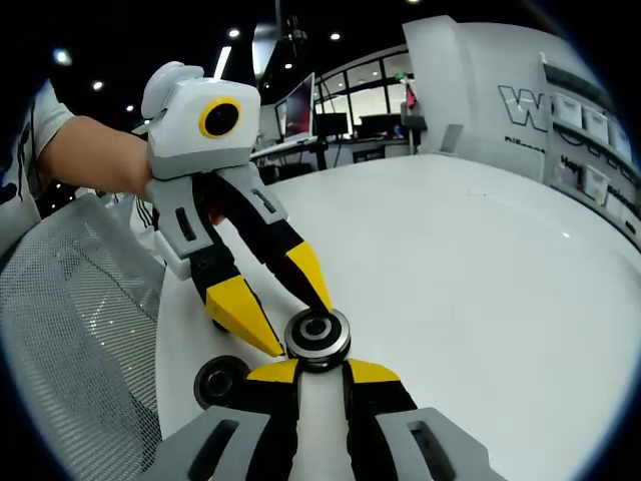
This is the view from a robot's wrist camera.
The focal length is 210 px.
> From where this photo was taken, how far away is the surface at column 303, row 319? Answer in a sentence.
The distance between the lens and the surface at column 303, row 319 is 13.3 centimeters.
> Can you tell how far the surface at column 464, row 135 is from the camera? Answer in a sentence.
The z-distance from the camera to the surface at column 464, row 135 is 145.8 centimeters.
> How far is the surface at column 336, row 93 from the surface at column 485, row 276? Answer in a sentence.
The surface at column 336, row 93 and the surface at column 485, row 276 sit about 439.5 centimeters from each other.
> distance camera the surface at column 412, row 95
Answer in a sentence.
Seen from the camera, the surface at column 412, row 95 lies at a depth of 175.0 centimeters.
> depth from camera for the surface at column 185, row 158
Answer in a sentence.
The surface at column 185, row 158 appears at a camera distance of 9.5 centimeters.
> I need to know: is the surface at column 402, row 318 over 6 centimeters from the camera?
yes
